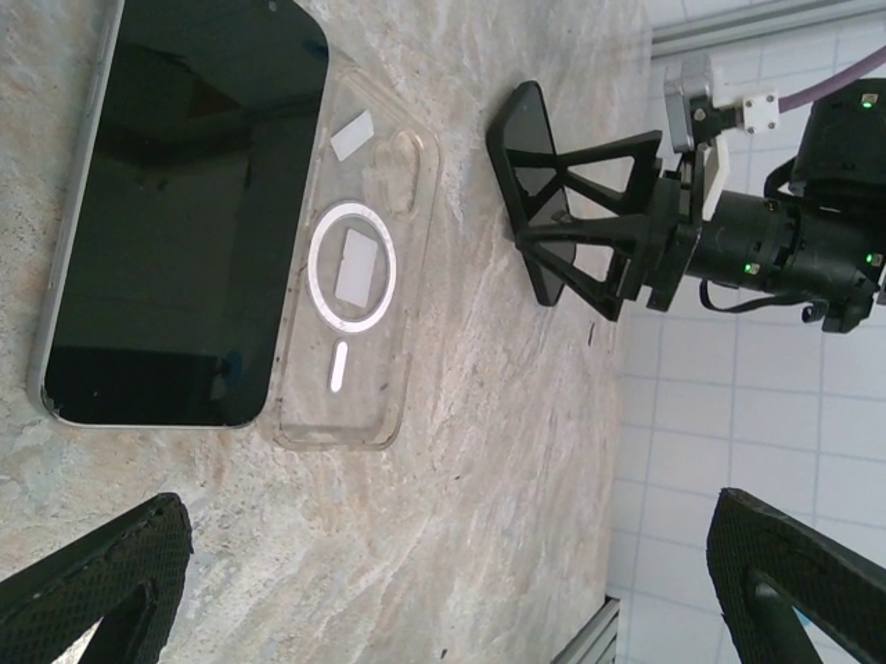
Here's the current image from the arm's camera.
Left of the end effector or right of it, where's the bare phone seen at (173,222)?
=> Left
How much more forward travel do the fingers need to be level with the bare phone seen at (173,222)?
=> About 83 mm
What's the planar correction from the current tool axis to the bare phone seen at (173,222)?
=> 79 mm left, 30 mm up
